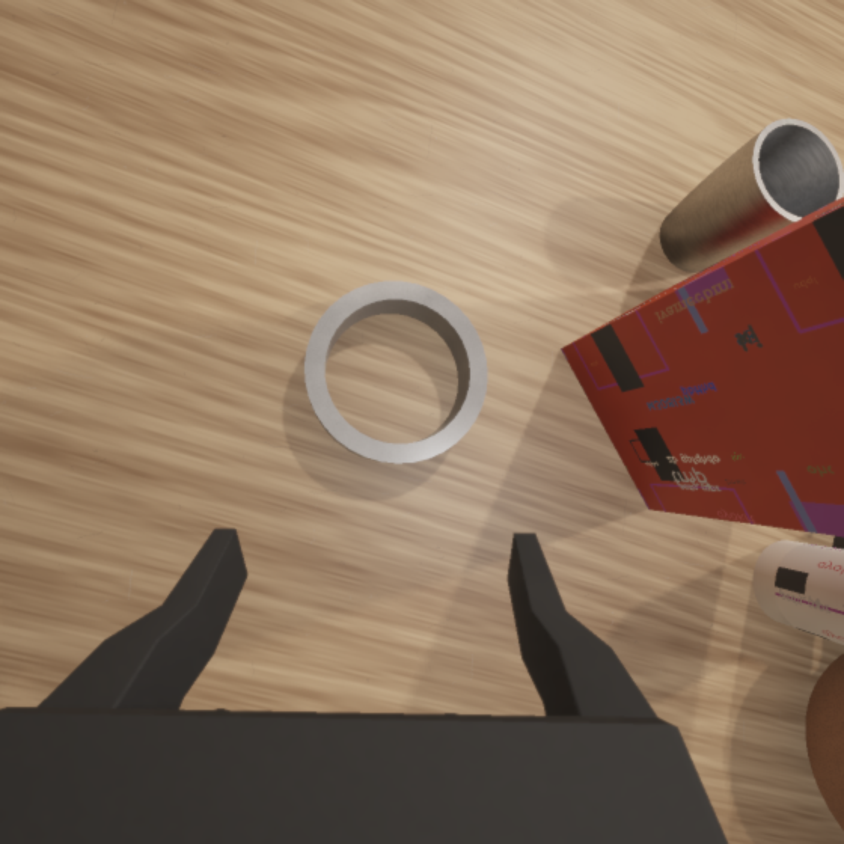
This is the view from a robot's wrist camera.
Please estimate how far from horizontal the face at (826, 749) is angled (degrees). 76°
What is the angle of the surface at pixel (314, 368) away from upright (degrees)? 90°
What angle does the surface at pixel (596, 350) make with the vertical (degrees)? 0°
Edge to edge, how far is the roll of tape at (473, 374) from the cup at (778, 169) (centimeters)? 15.0 cm
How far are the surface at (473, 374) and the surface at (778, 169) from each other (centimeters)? 21.4 cm
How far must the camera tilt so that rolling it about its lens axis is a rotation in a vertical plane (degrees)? 78°
